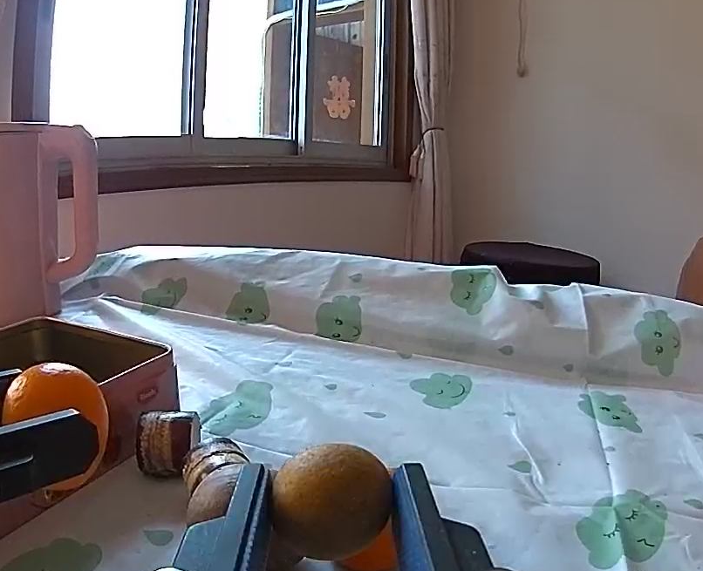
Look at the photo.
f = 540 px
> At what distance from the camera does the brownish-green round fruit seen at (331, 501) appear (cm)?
10.1 cm, roughly.
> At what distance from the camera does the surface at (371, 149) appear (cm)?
233.2 cm, roughly.
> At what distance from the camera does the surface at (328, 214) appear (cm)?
204.7 cm, roughly.
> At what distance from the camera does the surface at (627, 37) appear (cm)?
205.3 cm, roughly.
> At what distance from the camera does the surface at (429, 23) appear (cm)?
220.0 cm, roughly.
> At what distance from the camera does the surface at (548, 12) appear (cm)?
224.7 cm, roughly.
